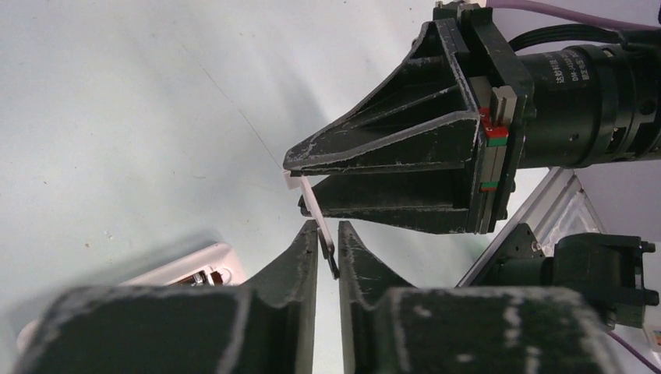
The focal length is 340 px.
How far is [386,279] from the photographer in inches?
3.30

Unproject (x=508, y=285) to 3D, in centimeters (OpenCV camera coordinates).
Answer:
(20.3, 11.4, 38.6)

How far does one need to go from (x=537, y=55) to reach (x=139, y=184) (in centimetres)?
26.8

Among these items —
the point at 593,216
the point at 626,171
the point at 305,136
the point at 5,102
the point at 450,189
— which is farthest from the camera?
the point at 593,216

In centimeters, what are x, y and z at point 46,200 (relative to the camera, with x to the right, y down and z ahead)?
(-19.2, 0.9, 22.2)

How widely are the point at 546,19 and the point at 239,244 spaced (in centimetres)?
55.4

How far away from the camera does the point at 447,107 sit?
5.59 inches

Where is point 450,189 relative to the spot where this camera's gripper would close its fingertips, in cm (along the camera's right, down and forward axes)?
(5.8, -1.8, 1.1)

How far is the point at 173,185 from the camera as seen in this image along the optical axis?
265 mm

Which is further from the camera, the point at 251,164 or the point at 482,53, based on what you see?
the point at 251,164

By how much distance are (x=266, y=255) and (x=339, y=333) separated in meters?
0.098

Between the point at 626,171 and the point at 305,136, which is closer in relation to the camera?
the point at 305,136

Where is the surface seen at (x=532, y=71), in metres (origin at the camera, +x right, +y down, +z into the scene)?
(0.089, -0.052, 0.148)

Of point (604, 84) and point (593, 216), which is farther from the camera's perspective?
point (593, 216)

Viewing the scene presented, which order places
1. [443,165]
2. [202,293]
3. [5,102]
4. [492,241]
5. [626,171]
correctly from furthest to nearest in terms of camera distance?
[626,171]
[492,241]
[5,102]
[443,165]
[202,293]

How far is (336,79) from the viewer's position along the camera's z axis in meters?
0.375

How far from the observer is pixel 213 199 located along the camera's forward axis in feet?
0.911

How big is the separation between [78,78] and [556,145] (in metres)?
0.314

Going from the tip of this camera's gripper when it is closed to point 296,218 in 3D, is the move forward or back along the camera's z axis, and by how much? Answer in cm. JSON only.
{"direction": "forward", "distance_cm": 16.2}

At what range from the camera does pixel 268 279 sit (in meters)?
0.084

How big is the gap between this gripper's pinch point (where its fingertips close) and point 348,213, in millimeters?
16

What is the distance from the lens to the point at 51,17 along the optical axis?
25.0cm

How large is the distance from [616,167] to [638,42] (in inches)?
20.30

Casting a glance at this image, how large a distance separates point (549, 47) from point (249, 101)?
0.455 meters

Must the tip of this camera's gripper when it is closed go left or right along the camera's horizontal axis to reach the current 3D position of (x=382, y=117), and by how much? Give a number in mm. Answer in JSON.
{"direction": "right", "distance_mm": 24}

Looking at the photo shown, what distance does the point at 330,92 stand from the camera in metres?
0.367

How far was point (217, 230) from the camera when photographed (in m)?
0.273
